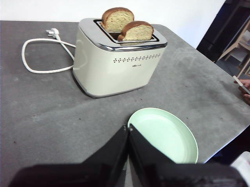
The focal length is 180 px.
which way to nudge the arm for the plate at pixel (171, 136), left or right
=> right
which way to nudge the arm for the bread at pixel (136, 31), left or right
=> right
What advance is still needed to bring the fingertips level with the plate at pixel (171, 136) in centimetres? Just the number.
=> 31.3
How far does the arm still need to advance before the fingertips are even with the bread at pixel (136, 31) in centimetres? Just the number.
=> 35.8
